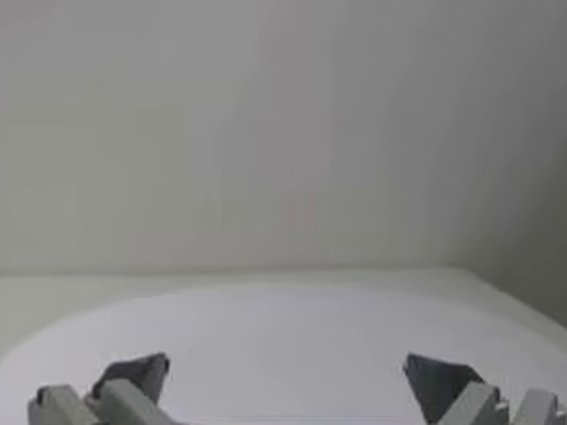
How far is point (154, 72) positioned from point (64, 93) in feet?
0.30

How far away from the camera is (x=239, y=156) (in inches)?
26.11

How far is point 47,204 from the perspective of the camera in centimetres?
63.9

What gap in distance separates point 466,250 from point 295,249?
0.20 metres

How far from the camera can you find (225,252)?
26.66 inches

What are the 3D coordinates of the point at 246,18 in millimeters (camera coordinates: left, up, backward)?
(37, 194, -640)

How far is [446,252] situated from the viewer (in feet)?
2.37

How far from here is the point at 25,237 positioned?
0.64 metres

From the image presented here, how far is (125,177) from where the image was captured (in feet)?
2.12

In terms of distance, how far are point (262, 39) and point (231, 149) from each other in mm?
115

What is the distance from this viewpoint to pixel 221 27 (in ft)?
2.09

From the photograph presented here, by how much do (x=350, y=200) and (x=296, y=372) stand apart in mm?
323

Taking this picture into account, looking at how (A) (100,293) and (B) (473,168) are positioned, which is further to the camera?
(B) (473,168)

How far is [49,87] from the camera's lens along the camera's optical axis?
621 millimetres

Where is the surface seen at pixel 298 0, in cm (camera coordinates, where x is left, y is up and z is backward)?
(-1.5, 21.3, -64.6)

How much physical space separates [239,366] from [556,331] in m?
0.26

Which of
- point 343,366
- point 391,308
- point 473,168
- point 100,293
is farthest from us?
point 473,168

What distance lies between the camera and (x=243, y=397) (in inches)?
14.12

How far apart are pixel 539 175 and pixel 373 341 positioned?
37.9 centimetres

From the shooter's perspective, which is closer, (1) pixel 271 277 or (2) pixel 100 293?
(2) pixel 100 293

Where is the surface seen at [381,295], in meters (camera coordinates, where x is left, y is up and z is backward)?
(-0.077, -0.065, -0.504)

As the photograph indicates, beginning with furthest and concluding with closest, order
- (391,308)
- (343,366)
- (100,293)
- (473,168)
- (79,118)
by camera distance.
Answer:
(473,168) → (79,118) → (100,293) → (391,308) → (343,366)

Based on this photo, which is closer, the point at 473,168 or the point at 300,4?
the point at 300,4
